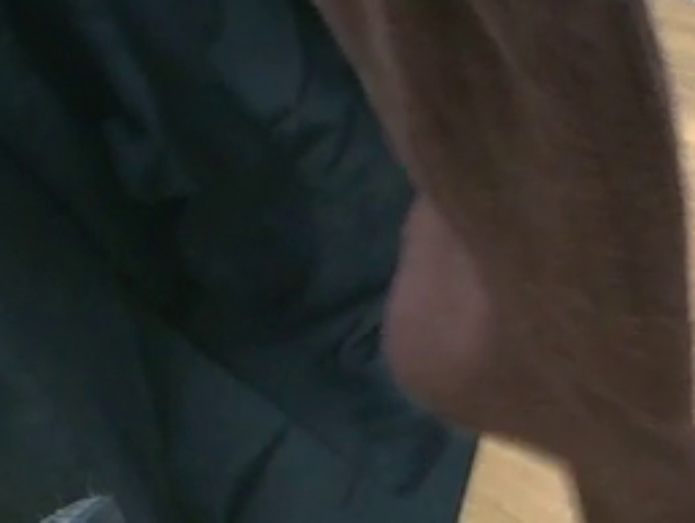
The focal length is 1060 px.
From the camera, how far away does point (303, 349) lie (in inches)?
20.40

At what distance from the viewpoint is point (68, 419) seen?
349 mm

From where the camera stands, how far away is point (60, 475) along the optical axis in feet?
1.162

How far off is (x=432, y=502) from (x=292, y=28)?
21.6 cm

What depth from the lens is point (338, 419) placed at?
50.4 cm

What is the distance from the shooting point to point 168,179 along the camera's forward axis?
43.1 cm

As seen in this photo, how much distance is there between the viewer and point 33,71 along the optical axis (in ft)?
1.260

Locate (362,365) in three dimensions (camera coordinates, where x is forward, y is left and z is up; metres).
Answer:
(0.518, -0.008, -0.051)

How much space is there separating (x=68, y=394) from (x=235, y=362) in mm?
153

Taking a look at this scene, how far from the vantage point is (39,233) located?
0.364m

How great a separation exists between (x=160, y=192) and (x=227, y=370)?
99 mm

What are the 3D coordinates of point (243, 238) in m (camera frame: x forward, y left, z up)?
(0.476, 0.044, 0.009)

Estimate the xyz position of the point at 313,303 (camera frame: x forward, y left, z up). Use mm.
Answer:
(512, 15, -21)

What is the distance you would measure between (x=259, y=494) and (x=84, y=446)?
14.1cm

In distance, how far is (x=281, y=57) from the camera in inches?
18.38

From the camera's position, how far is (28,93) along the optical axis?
1.245 ft
